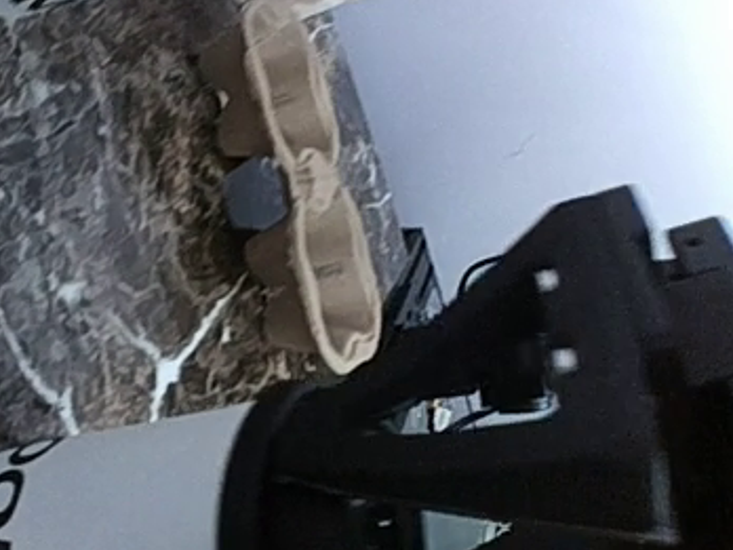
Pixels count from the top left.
<question>Check the photo: how much farther is point (x=712, y=148) than point (x=135, y=500), in millimeters?</question>
<answer>Along the optical axis, point (x=712, y=148) is offset behind point (x=135, y=500) by 523 mm.</answer>
<question>Estimate how far point (x=135, y=500) lies from point (x=432, y=220) in the physical scene. [millimeters]</question>
<answer>The straight-line distance between point (x=432, y=220) and point (x=135, y=500) is 642 mm.</answer>
<question>Okay, point (x=432, y=220) versus point (x=182, y=346): which one's closer to the camera?</question>
<answer>Weighing point (x=432, y=220) against point (x=182, y=346) for camera distance, the nearer is point (x=182, y=346).</answer>
<question>How far from point (x=55, y=89) is point (x=430, y=454), in millimeters?</question>
<answer>Point (x=55, y=89) lies at a distance from point (x=430, y=454) of about 221 mm.</answer>
<question>Along the viewing direction, how far away is point (x=430, y=454), in millimeters?</question>
<answer>In this image, the depth of point (x=430, y=454) is roughly 124 mm.</answer>
<question>Compute the depth of point (x=55, y=89) in camera coordinates. [millimeters]</question>
<answer>Point (x=55, y=89) is at a depth of 264 mm.</answer>
<question>Depth reading at point (x=519, y=190), in millimeters?</question>
<answer>From the lens, point (x=519, y=190) is about 741 mm away.</answer>
<question>What is the direct line distance between point (x=519, y=190) and point (x=712, y=148), in millimeters?</question>
<answer>Going straight from point (x=519, y=190) to point (x=712, y=148) covers 211 mm.</answer>
